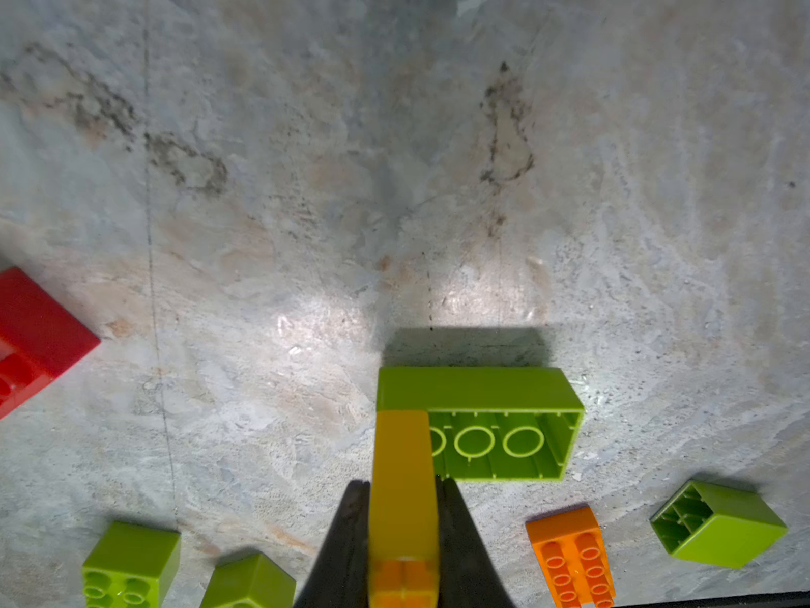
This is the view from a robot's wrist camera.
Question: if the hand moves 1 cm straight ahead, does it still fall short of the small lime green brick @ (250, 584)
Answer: yes

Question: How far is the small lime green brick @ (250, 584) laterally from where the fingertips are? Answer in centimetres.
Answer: 7.2 cm to the left

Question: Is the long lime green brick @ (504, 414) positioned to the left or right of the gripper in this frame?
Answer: right

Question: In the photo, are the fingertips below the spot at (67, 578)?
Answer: no

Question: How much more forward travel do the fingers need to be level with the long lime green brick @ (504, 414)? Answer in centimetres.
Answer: 2.3 cm

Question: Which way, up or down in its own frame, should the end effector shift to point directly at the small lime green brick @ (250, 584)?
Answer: down

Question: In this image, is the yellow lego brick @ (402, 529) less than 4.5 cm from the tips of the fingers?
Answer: yes

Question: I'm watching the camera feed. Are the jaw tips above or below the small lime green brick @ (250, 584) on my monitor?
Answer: above

